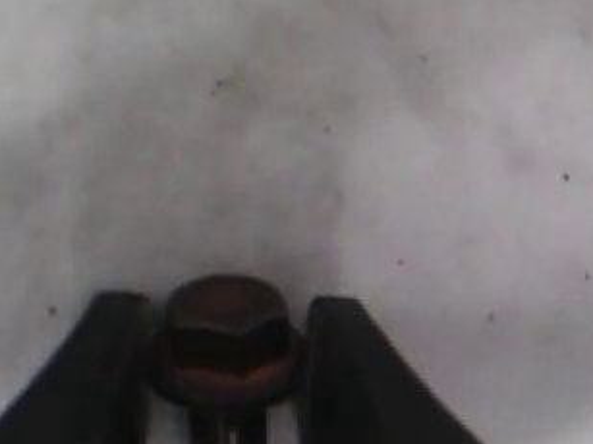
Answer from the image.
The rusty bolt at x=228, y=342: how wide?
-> 1.7 centimetres
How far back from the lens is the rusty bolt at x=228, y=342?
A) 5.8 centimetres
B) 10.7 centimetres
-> B) 10.7 centimetres
